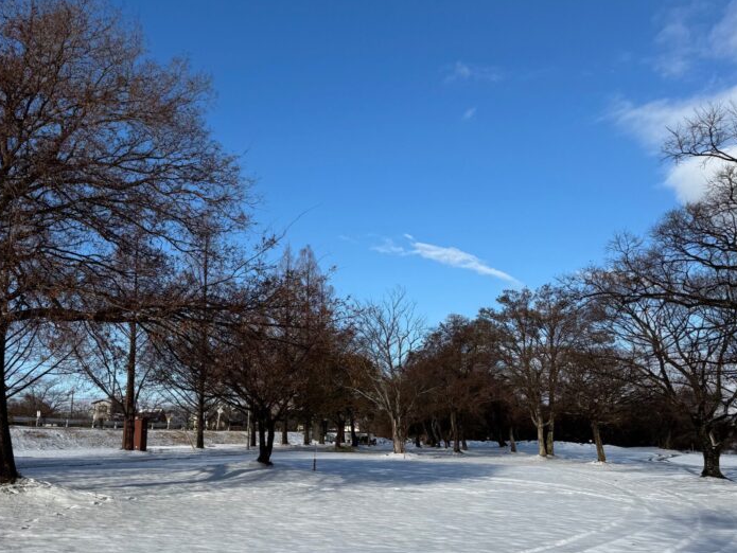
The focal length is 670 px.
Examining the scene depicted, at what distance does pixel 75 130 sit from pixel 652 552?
1193cm

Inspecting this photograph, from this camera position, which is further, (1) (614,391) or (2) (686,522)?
(1) (614,391)

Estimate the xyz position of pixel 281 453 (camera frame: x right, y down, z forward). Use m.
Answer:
(-4.34, 8.85, 33.20)

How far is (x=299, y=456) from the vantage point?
3110cm

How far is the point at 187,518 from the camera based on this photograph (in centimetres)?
1187

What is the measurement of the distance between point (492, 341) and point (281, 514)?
105ft

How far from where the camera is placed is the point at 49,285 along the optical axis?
10.7m

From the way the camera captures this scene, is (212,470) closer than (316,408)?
Yes

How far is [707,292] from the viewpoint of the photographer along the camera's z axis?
1622 centimetres

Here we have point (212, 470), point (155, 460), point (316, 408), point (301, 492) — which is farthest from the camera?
point (316, 408)

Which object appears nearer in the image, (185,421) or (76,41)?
(76,41)

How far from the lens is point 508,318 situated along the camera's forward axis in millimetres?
42498

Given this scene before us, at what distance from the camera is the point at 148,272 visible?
12308 millimetres

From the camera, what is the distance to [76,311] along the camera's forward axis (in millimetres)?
11798

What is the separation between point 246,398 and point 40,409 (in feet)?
150

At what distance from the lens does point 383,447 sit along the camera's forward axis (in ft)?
191

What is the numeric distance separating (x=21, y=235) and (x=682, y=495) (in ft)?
62.6

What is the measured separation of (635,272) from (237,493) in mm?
11144

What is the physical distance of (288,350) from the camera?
18789 millimetres

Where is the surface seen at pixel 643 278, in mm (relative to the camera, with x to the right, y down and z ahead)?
(6756, 43, 16579)

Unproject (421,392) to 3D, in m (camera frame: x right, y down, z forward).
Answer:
(3.17, 6.96, 40.05)

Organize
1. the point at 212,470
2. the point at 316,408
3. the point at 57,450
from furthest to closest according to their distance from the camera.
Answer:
1. the point at 316,408
2. the point at 57,450
3. the point at 212,470

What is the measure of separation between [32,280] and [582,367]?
24874 mm
